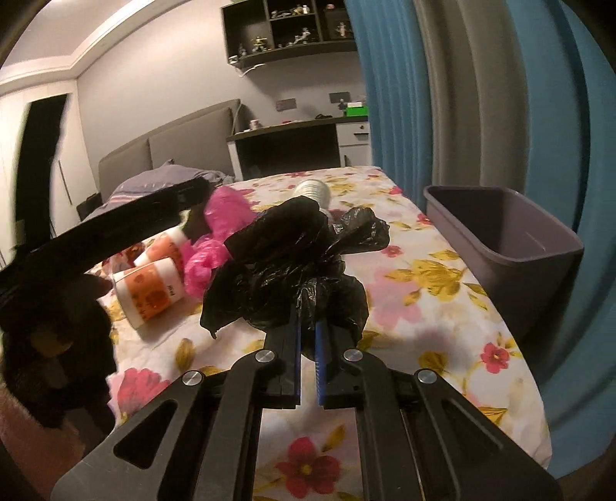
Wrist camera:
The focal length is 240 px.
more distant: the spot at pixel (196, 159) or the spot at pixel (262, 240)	the spot at pixel (196, 159)
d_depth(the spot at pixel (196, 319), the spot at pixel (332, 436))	11.4 centimetres
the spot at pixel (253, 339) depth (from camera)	20.7 centimetres
